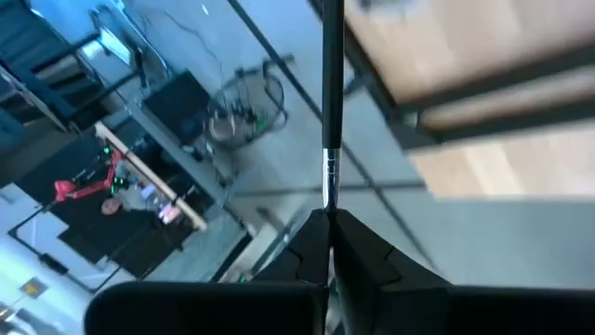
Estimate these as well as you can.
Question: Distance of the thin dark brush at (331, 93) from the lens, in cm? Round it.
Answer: Depth: 10 cm.

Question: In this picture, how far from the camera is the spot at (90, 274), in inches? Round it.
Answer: The camera is 129 in from the spot at (90, 274).

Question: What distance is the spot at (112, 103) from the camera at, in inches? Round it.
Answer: 116 in from the camera.

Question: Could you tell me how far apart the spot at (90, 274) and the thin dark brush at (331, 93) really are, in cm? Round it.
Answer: Roughly 410 cm in a straight line.

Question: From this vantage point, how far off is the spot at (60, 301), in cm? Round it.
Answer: Somewhere near 322 cm.

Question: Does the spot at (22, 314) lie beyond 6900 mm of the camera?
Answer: No

